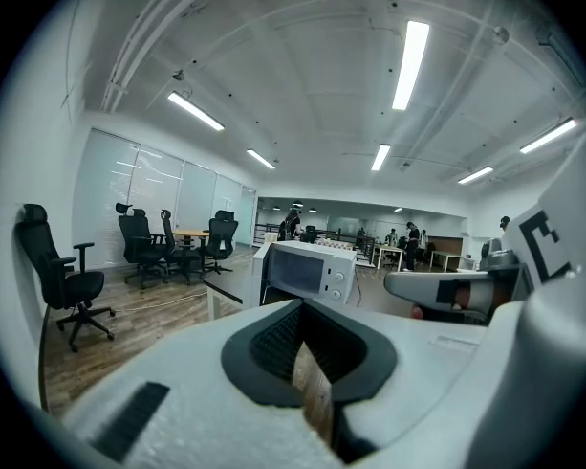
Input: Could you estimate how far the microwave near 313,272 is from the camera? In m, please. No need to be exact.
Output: 0.7 m
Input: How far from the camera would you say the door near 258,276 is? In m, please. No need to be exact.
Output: 0.4 m
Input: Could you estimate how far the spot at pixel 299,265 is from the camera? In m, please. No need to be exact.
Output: 0.7 m
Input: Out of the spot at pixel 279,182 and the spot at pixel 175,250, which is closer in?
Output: the spot at pixel 175,250
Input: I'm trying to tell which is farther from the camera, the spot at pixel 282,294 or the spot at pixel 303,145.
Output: the spot at pixel 303,145
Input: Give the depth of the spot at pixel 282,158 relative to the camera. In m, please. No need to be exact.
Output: 5.1 m
